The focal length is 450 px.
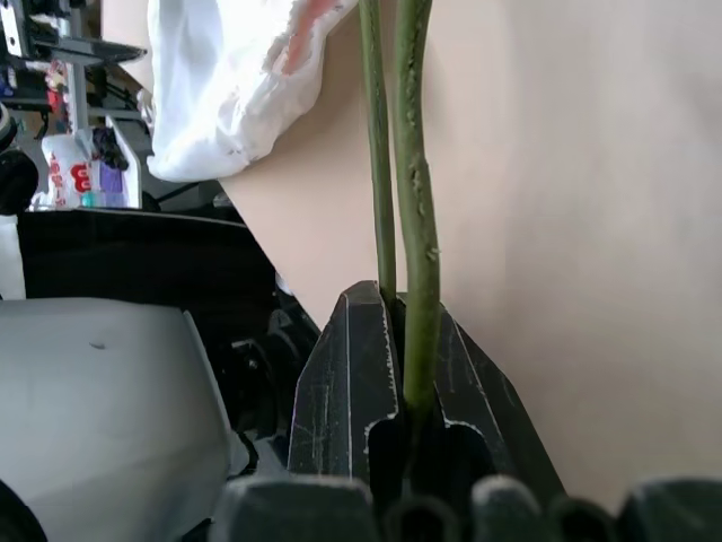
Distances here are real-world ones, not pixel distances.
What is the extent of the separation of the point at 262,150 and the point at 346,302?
15.0 centimetres

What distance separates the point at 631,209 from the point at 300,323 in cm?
32.8

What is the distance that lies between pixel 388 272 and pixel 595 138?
0.241ft

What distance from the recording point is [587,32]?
11.5 centimetres

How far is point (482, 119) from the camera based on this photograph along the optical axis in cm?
14.0

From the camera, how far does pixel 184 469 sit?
290 mm

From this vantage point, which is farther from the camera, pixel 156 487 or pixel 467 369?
pixel 156 487

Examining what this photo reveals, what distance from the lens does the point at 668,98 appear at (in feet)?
0.339

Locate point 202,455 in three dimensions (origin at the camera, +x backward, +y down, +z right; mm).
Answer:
(-302, 130, -107)

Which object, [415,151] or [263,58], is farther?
[263,58]

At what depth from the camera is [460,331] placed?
72mm

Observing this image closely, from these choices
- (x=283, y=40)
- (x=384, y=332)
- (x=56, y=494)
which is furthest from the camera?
(x=56, y=494)

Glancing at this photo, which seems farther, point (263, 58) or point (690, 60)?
point (263, 58)

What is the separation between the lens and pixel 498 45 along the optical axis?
0.440 ft

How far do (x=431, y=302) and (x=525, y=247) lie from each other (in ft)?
0.281

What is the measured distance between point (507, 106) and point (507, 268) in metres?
0.049

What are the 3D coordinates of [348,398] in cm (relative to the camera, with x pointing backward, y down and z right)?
(-5.9, 1.7, -0.1)

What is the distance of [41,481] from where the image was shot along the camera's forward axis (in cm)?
24.3

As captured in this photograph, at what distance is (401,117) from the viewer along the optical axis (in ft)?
0.190

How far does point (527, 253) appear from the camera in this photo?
13.4 cm

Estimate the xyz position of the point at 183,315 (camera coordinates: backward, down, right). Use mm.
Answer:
(-376, 41, -148)

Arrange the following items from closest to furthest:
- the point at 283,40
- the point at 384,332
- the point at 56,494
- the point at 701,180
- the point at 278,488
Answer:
the point at 278,488, the point at 384,332, the point at 701,180, the point at 283,40, the point at 56,494

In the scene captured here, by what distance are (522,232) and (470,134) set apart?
37mm
